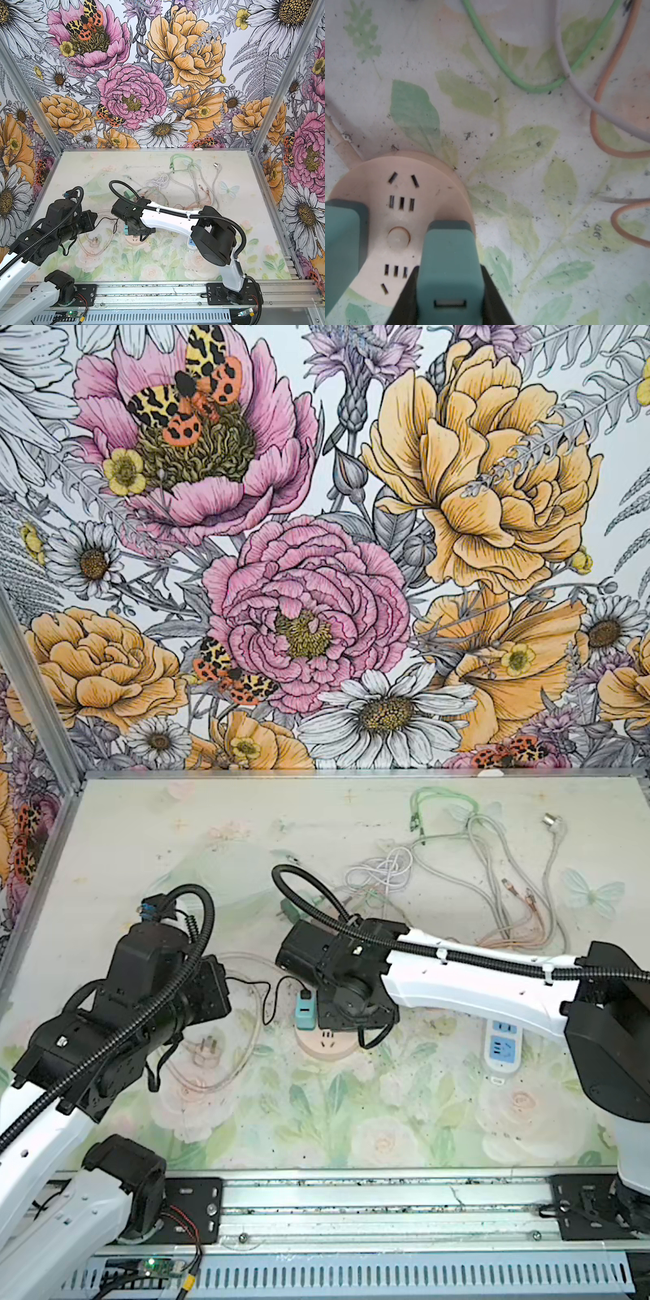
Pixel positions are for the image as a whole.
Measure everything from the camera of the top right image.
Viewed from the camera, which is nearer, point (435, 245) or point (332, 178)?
point (435, 245)

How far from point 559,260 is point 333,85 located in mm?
215

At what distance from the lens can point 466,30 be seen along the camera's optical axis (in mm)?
124

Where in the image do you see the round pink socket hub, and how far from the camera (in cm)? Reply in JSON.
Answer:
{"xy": [400, 185], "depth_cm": 10.0}

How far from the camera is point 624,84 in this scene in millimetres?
151

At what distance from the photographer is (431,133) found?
129mm

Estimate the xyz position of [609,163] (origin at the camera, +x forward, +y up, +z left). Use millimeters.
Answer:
(158, -1, -87)

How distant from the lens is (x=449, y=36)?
122 mm

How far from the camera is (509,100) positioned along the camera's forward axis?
5.37 inches

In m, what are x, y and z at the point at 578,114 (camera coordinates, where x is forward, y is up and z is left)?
(0.147, 0.031, -0.061)

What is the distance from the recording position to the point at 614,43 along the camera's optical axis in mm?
145

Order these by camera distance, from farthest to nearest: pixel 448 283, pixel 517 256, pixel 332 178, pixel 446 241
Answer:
pixel 517 256 > pixel 332 178 > pixel 446 241 > pixel 448 283

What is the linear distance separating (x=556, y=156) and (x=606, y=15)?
8.8cm

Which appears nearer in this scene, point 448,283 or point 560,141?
point 448,283

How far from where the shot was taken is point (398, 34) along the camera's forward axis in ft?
0.38

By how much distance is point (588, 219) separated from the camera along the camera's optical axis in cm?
16.2

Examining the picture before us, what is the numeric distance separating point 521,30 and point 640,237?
0.17m

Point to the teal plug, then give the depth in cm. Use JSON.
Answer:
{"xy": [448, 247], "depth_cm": 8.0}

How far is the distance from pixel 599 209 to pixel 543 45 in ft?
0.40
